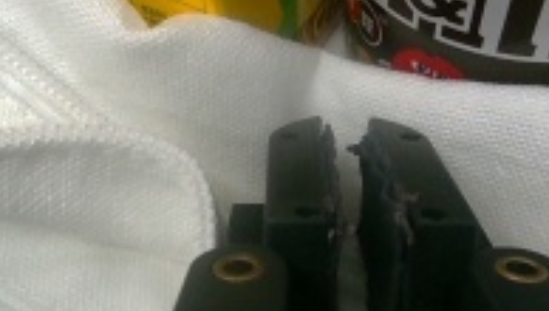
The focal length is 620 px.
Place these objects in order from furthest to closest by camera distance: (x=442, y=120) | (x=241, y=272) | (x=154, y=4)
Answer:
(x=154, y=4) > (x=442, y=120) > (x=241, y=272)

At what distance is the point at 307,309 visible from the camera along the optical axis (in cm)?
7.3

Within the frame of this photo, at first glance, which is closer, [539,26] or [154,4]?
[539,26]

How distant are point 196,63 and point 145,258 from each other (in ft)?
0.109

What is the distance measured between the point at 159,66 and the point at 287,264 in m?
0.047

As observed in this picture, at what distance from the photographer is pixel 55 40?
10.8cm

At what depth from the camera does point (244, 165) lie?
98 millimetres

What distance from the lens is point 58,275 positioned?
0.094m

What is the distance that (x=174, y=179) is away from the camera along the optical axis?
3.32 inches

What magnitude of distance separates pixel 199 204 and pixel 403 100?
0.034m

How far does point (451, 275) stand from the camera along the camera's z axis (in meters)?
0.071

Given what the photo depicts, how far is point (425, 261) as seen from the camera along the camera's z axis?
70mm

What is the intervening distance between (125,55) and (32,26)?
20mm

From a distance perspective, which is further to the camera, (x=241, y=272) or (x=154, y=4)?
(x=154, y=4)

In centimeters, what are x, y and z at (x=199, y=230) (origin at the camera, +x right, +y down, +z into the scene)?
(-1.0, 1.0, 8.7)

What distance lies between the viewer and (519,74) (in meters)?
0.098

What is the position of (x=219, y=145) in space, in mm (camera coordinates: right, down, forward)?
(-9, -2, 99)

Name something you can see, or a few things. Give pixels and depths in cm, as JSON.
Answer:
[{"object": "white bag", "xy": [9, 63], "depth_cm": 10.8}]
